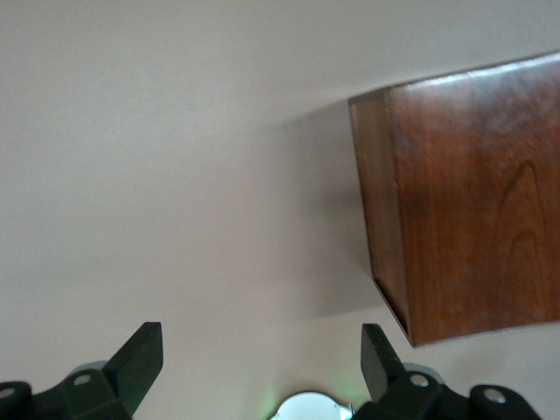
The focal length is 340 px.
three-part end effector move to the block at <458, 150> (centimetres): right 21, up 11, forward 24
